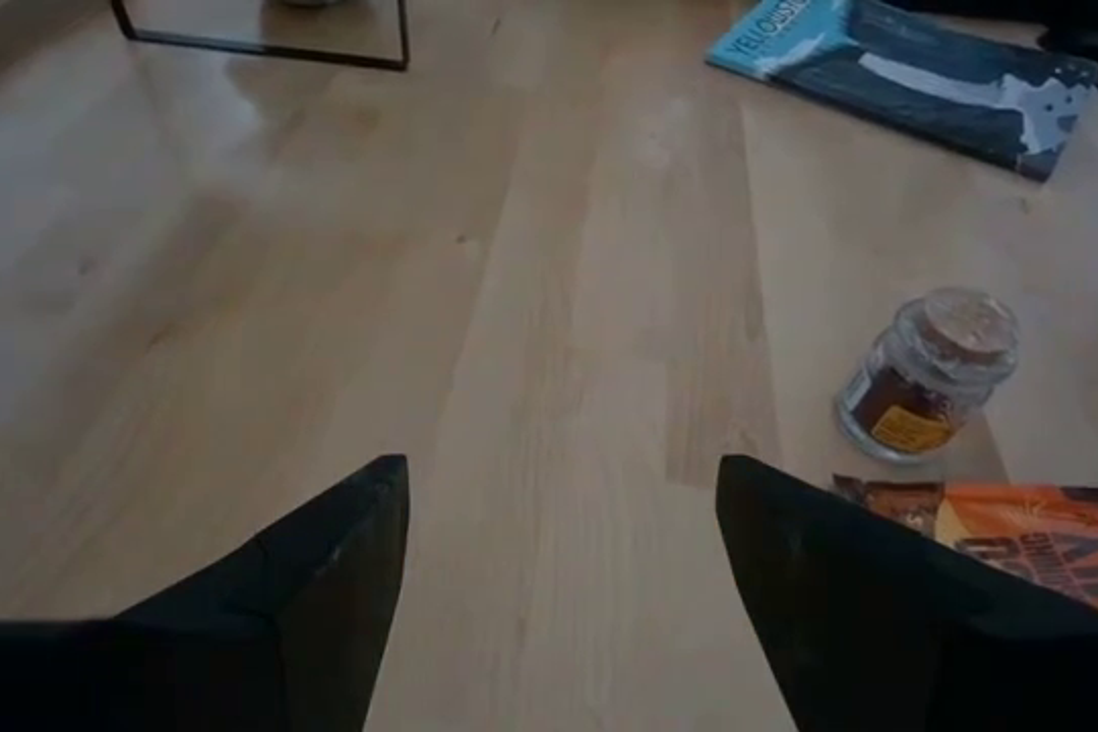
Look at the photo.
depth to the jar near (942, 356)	8.3in
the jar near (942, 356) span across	1.5in
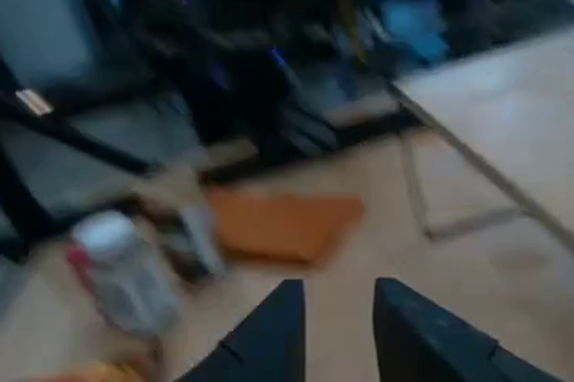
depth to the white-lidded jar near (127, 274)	17.1in
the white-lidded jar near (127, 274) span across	2.6in
